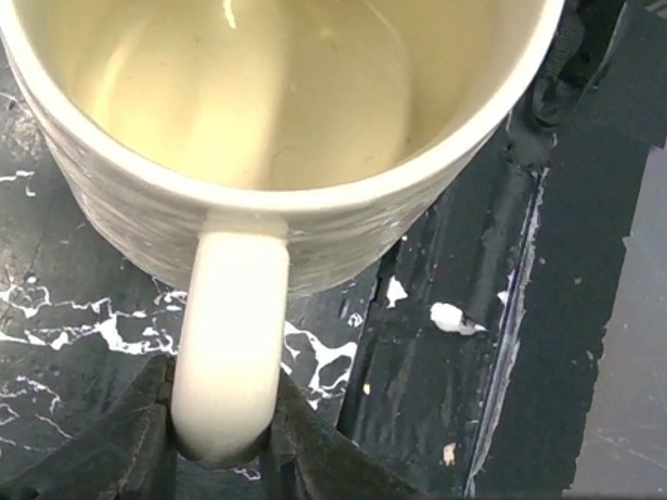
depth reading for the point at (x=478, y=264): 323 millimetres.
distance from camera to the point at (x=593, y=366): 338 millimetres.
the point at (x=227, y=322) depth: 102 millimetres.
